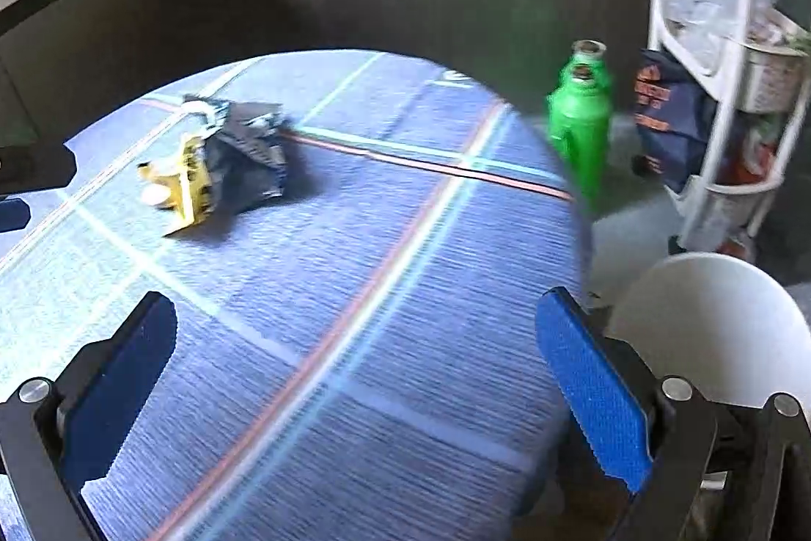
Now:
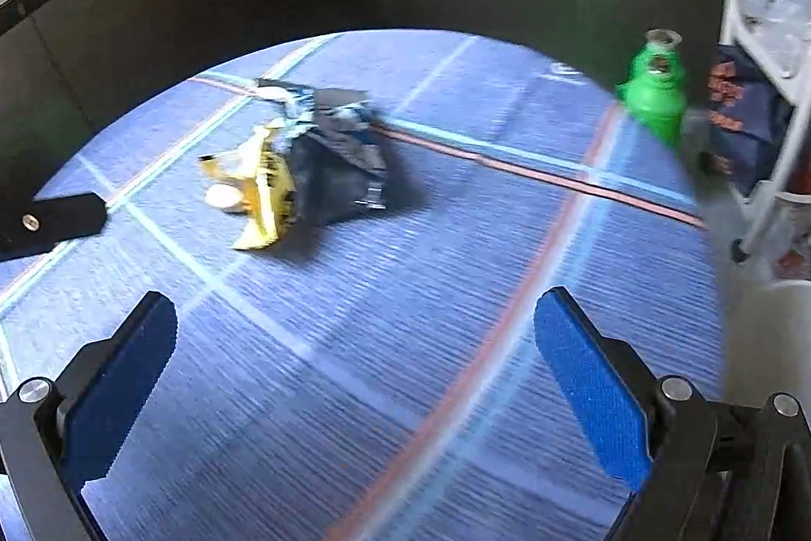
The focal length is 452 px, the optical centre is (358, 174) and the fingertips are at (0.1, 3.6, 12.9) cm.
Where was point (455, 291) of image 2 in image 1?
[337, 257]
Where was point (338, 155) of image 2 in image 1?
[247, 155]
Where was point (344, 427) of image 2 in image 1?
[241, 367]
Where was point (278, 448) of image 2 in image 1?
[189, 387]
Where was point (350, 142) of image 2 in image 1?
[261, 145]
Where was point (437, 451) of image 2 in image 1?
[314, 383]
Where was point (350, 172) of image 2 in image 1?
[258, 170]
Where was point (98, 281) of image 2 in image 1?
[52, 271]
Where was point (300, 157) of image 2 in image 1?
[215, 158]
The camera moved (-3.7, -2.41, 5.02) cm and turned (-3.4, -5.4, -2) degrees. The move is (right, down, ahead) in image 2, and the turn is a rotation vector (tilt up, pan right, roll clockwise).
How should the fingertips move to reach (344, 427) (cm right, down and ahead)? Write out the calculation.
Match in image 1: (241, 367)
Lens distortion: too large to triangulate
Depth by eye ≈ 17.1 cm
Right of the camera ≈ -0.6 cm
Down from the camera ≈ 10.8 cm
Offset = (right, down, depth) − fingertips = (-0.6, 10.8, 17.1) − (0.1, 3.6, 12.9) = (-0.7, 7.2, 4.2) cm
Between the fingers? no
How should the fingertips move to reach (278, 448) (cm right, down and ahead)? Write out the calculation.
Match in image 1: (189, 387)
Lens distortion: too large to triangulate
Depth by eye ≈ 16.9 cm
Right of the camera ≈ -3.5 cm
Down from the camera ≈ 12.0 cm
Offset = (right, down, depth) − fingertips = (-3.5, 12.0, 16.9) − (0.1, 3.6, 12.9) = (-3.6, 8.4, 4.0) cm
Between the fingers? no
